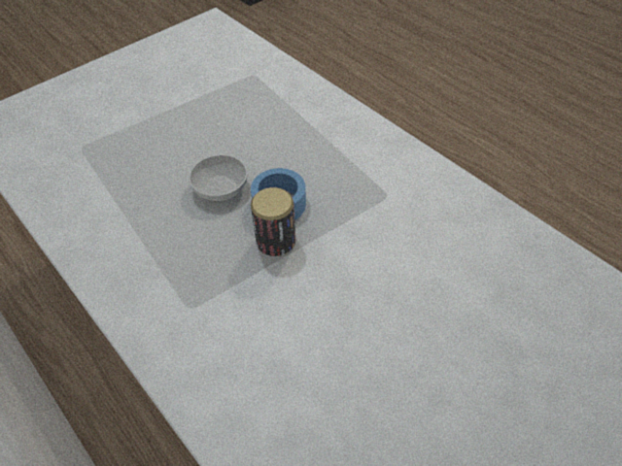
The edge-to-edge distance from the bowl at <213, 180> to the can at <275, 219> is 8.7 centimetres.
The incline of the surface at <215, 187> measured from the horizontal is 0°.
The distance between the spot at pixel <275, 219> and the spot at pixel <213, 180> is 25.9 centimetres.
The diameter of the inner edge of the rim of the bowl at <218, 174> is 10.9 centimetres.
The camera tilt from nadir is 39°.
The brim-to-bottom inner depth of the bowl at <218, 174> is 3.5 centimetres.
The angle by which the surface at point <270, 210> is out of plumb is 90°.
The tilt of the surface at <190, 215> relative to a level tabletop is 0°.
